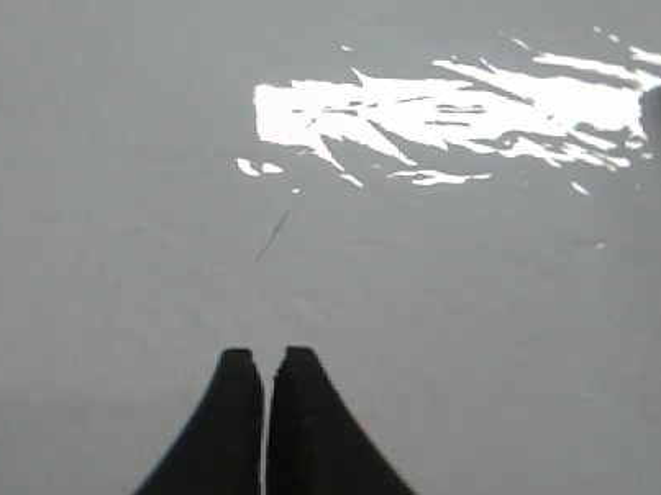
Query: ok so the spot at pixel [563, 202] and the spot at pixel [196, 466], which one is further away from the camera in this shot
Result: spot at pixel [563, 202]
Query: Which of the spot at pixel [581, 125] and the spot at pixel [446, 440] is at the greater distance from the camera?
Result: spot at pixel [581, 125]
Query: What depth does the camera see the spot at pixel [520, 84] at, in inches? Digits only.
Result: 9.5
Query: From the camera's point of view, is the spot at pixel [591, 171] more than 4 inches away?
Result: yes
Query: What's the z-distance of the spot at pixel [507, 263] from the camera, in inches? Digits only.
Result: 8.8
